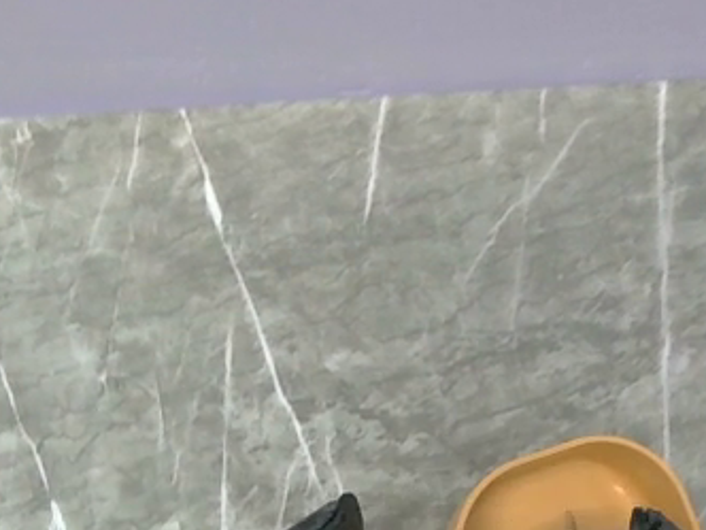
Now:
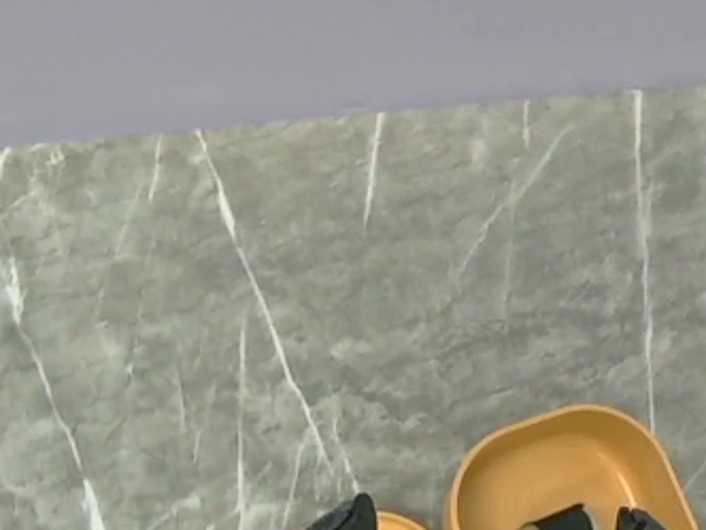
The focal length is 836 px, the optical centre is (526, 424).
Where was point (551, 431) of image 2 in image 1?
[563, 460]
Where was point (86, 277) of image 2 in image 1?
[55, 273]
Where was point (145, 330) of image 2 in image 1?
[121, 335]
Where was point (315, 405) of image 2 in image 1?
[307, 422]
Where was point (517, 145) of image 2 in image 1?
[532, 139]
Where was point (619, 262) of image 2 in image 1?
[637, 272]
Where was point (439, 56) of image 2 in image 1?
[452, 38]
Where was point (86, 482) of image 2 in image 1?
[53, 504]
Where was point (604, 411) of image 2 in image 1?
[619, 442]
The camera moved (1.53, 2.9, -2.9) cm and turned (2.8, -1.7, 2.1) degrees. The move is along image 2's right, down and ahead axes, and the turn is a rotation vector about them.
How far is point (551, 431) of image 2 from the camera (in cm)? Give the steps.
In image 1: (563, 460)
Lens distortion: small
Corrected for the turn = (563, 460) rotated by (-2.8, 1.7, -2.1) degrees = (590, 499)
Disparity in y = 499 − 431 = 68 px
Pixels from centre = 499 − 424 = 75 px
Depth = (focal length × move down − pixels from centre × move ahead) / disparity = (836 × 2.9 − 75 × (-2.9)) / 68 = (2424.4 − (-217.5)) / 68 = 2641.9 / 68 = 38.9 cm
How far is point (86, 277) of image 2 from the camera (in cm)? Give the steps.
In image 1: (55, 273)
Lens distortion: small
Corrected for the turn = (55, 273) rotated by (-2.8, 1.7, -2.1) degrees = (86, 333)
Disparity in y = 333 − 277 = 56 px
Pixels from centre = 333 − 424 = -91 px
Depth = (focal length × move down − pixels from centre × move ahead) / disparity = (836 × 2.9 − (-91) × (-2.9)) / 56 = (2424.4 − 263.9) / 56 = 2160.5 / 56 = 38.6 cm
